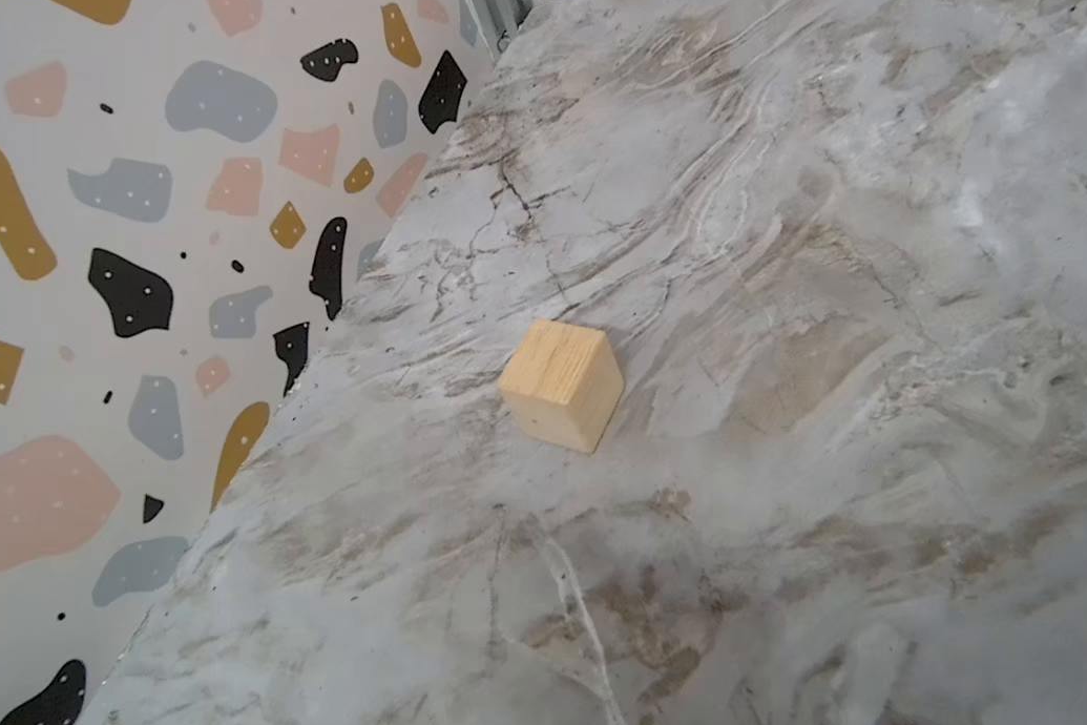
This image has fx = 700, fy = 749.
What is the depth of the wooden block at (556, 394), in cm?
23.3
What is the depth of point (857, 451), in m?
0.214
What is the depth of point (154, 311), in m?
0.326
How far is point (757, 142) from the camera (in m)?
0.311
